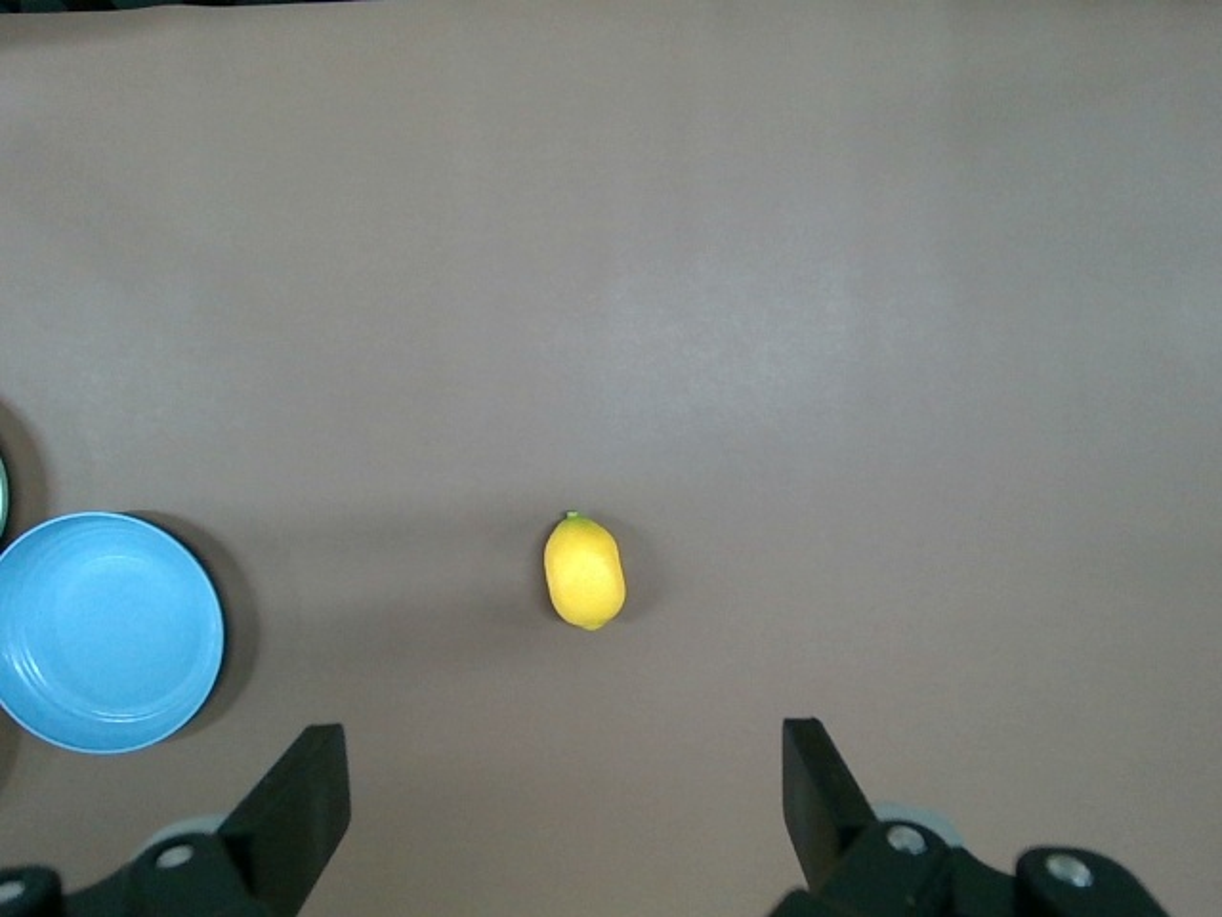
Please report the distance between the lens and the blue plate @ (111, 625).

23.9 inches

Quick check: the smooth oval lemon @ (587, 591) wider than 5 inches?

no

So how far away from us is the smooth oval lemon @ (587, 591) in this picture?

21.9 inches

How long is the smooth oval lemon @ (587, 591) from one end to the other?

3.7 inches

